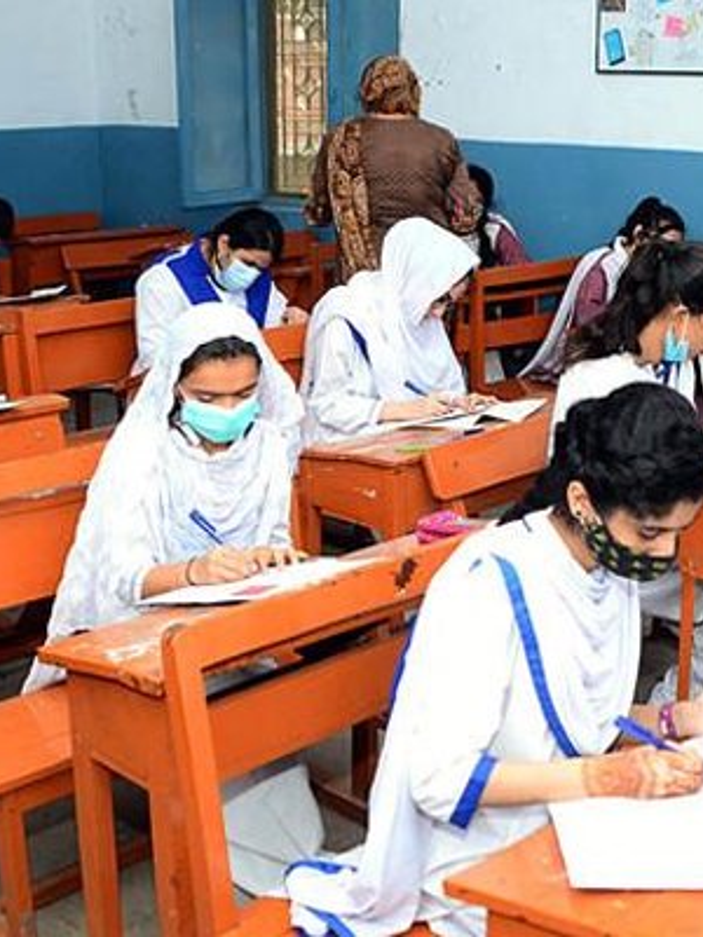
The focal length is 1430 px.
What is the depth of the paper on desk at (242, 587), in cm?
235.4
